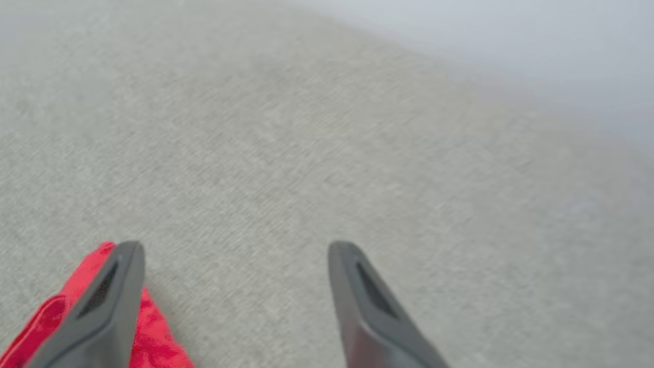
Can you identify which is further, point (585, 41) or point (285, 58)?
point (585, 41)

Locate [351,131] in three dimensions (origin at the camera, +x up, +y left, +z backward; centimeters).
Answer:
(3.5, -1.4, -32.2)

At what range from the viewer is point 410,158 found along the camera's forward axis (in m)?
0.307

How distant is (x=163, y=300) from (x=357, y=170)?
140 millimetres

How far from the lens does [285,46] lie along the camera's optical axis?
1.311ft

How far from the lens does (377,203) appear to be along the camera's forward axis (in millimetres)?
277

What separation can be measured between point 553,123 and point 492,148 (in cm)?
6.2

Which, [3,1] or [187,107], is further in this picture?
[3,1]

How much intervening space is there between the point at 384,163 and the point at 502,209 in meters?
0.070

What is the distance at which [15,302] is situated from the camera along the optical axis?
21.8cm

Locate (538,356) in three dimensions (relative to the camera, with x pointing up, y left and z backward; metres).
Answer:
(-0.077, -0.093, -0.222)

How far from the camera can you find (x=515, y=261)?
25.7 cm

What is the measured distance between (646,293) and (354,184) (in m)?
0.153

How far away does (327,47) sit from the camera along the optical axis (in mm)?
406

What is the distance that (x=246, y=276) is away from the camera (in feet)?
0.777

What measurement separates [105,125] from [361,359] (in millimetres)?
289

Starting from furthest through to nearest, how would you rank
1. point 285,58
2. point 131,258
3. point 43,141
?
point 285,58 → point 43,141 → point 131,258

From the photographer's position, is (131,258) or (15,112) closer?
(131,258)

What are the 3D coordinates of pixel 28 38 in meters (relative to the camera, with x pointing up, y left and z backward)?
(0.137, 0.272, -0.392)

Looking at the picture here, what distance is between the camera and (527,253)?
0.862 ft

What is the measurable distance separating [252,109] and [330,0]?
1.350 ft

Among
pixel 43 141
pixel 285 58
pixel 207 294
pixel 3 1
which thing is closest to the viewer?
pixel 207 294

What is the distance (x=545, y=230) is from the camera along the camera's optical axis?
275 millimetres
